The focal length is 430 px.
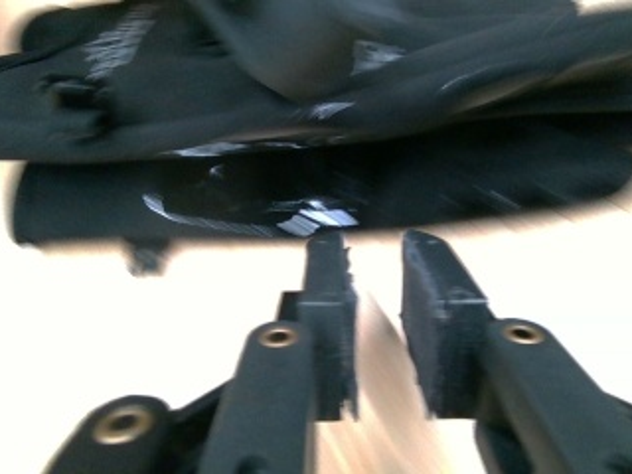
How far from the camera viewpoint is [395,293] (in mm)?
110

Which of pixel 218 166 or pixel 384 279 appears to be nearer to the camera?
pixel 384 279

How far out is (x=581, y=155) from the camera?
0.414ft

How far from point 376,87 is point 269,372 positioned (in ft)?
0.217

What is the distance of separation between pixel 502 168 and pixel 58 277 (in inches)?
5.62

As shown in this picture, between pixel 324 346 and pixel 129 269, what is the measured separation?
0.291ft

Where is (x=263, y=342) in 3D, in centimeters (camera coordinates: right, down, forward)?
(-0.8, 1.6, 6.6)

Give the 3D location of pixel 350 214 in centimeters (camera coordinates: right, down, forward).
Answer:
(1.0, -0.7, 12.4)

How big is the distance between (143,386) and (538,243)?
11.5 centimetres

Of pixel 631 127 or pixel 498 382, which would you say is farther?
pixel 631 127

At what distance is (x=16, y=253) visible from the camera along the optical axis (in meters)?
0.145

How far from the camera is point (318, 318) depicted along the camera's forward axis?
0.071 m

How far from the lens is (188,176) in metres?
0.133

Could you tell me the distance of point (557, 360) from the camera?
0.059 metres

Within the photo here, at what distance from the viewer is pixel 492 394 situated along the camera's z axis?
0.213 feet

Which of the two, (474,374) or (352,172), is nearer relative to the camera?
(474,374)

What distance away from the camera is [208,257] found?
130 mm

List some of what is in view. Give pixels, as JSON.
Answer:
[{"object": "glove", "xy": [315, 127]}]
